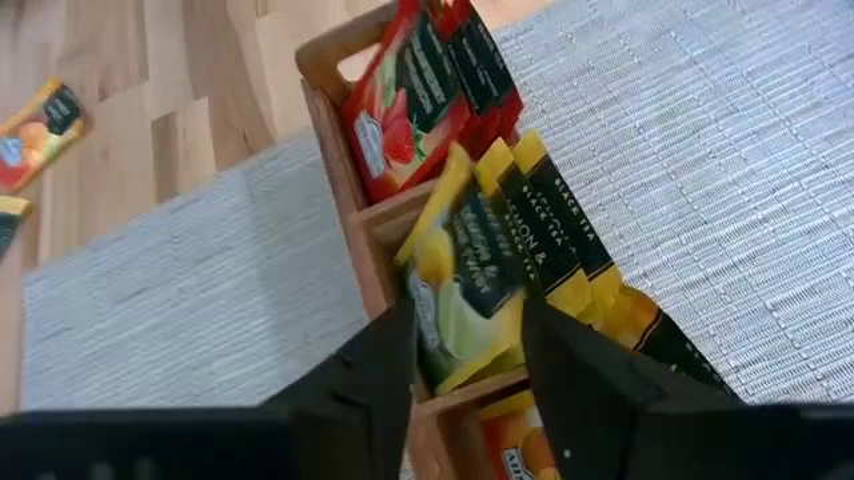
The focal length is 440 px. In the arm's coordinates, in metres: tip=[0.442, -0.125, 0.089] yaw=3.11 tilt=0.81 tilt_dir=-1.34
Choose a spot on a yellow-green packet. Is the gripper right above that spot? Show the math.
Yellow-green packet: at (466, 288)
Where the gripper would land: (494, 337)
Error right in the picture ≈ -0.009 m
Error up in the picture ≈ 0.018 m
Picture right, in the arm's axes = (cos(yaw), sin(yaw)) = (cos(3.11), sin(3.11)) = (-1.000, 0.032)
Picture up, in the arm's axes = (-sin(yaw), cos(yaw)) = (-0.032, -1.000)
Move = error right * picture right + error up * picture up = -0.009 * (-1.000, 0.032) + 0.018 * (-0.032, -1.000) = (0.008, -0.018) m
New position = tip + move = (0.442, -0.125) + (0.008, -0.018) = (0.450, -0.143) m
Length of the move = sqrt(0.008^2 + (-0.018)^2) = 0.01970 m
Lined up (within 0.02 m)? 0.01970 < 0.02, so yes
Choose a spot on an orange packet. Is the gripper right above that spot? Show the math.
Orange packet: at (514, 447)
Where the gripper would land: (494, 337)
Error right in the picture ≈ 0.002 m
Error up in the picture ≈ -0.031 m
Picture right, in the arm's axes = (cos(yaw), sin(yaw)) = (cos(3.11), sin(3.11)) = (-1.000, 0.032)
Picture up, in the arm's axes = (-sin(yaw), cos(yaw)) = (-0.032, -1.000)
Move = error right * picture right + error up * picture up = 0.002 * (-1.000, 0.032) + (-0.031) * (-0.032, -1.000) = (-0.001, 0.031) m
New position = tip + move = (0.442, -0.125) + (-0.001, 0.031) = (0.441, -0.094) m
Length of the move = sqrt((-0.001)^2 + 0.031^2) = 0.031 m
Lined up (within 0.02 m)? 0.031 >= 0.02, so no
